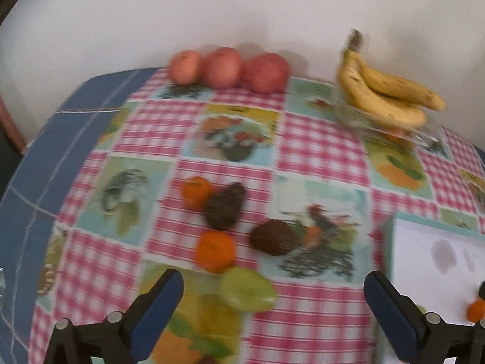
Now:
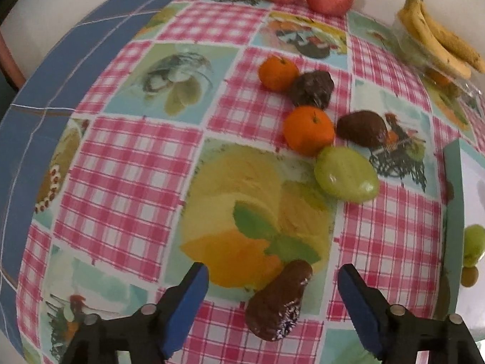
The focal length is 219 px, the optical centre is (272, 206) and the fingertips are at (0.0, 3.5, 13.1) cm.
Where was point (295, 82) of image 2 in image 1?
[208, 202]
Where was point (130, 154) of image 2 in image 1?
[97, 267]
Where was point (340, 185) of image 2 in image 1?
[239, 302]
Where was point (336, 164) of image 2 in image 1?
[232, 286]
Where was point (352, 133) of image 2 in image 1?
[261, 245]
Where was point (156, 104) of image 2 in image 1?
[111, 224]
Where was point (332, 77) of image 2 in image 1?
[253, 180]
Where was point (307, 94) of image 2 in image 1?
[212, 220]
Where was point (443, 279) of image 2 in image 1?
[374, 359]
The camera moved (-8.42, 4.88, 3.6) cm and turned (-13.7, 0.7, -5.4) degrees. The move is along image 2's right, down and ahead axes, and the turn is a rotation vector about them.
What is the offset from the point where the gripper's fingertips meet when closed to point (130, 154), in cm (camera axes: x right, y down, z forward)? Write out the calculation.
Match in image 1: (97, 267)
Lens distortion: too large to triangulate
Depth by eye: about 15.1 cm
Right of the camera: about -11.8 cm
Down from the camera: about -4.3 cm
Offset = (right, down, depth) - fingertips = (-11.8, -4.3, 15.1) - (0.0, 3.5, 13.1) = (-11.8, -7.8, 2.0) cm
If I closed now, would that point be between the fingertips? no
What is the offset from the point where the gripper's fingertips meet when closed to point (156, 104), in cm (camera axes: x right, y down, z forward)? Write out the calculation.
Match in image 1: (111, 224)
Lens distortion: too large to triangulate
Depth by eye: about 16.5 cm
Right of the camera: about -10.6 cm
Down from the camera: about -9.4 cm
Offset = (right, down, depth) - fingertips = (-10.6, -9.4, 16.5) - (0.0, 3.5, 13.1) = (-10.6, -12.9, 3.4) cm
If I closed now, would that point be between the fingertips? no
